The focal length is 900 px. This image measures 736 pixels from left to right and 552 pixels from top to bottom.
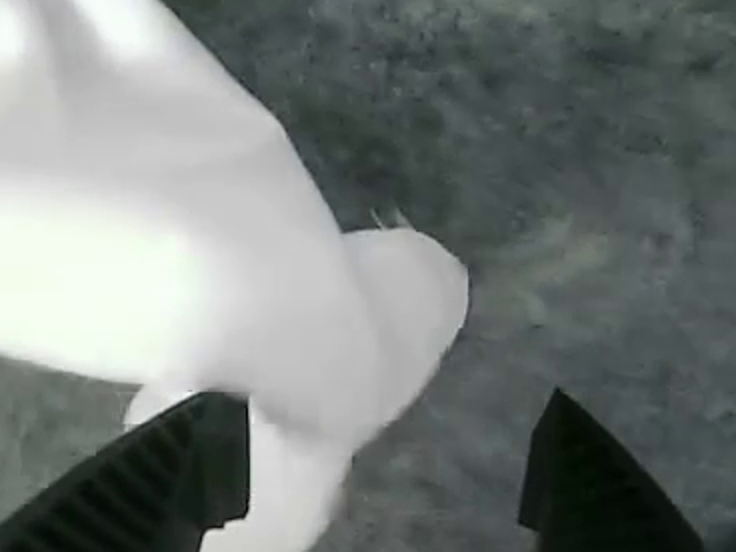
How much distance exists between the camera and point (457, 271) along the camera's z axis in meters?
0.189

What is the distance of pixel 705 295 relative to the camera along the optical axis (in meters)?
0.198

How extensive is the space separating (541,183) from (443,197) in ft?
0.065

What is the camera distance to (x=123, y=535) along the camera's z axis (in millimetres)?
99

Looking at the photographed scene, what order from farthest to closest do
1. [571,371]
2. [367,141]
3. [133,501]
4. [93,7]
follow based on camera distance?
[571,371] > [367,141] > [93,7] > [133,501]

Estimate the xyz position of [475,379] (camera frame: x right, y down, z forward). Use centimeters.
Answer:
(2.4, 2.3, 20.5)

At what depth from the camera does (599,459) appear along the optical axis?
11.5 cm

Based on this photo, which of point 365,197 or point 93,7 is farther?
point 365,197

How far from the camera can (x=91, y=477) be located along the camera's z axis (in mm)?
107

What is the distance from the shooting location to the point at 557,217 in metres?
0.189

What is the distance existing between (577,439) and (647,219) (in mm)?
84

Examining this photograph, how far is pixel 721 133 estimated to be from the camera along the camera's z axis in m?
0.184

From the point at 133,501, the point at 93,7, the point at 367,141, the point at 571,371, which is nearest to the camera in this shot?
the point at 133,501

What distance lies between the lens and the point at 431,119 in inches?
7.06

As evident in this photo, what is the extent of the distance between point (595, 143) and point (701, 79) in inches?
0.89

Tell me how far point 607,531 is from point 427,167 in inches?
3.83

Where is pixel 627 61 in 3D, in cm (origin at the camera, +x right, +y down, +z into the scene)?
(4.9, -4.1, 17.7)

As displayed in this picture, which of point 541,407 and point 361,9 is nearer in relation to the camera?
point 361,9

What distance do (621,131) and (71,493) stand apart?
127 mm

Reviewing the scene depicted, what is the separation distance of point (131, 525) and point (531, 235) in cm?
11.5

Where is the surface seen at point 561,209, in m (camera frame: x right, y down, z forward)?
(0.040, -0.014, 0.188)

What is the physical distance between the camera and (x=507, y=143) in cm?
18.2
